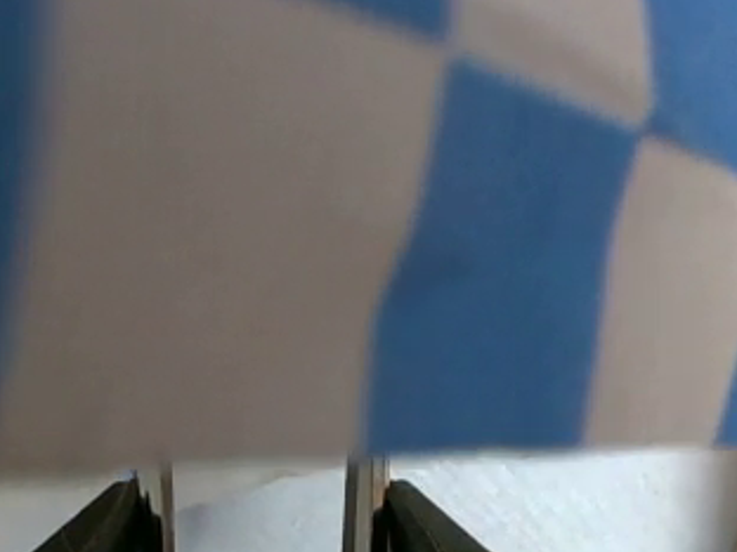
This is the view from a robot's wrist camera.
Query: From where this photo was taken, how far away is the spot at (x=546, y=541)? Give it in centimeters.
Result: 24.5
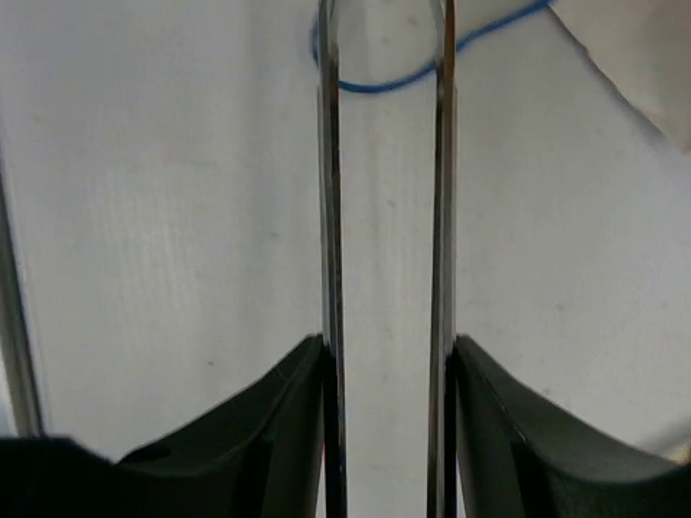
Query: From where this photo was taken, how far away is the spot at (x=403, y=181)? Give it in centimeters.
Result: 28.5
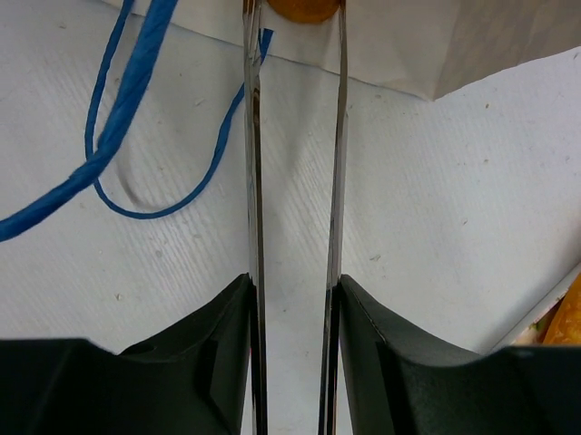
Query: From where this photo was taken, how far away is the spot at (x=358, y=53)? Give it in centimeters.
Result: 20.6
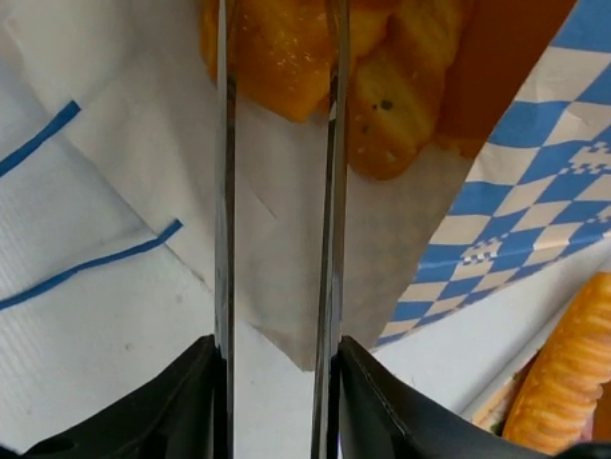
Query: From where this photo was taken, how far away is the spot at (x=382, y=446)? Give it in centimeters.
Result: 7.9
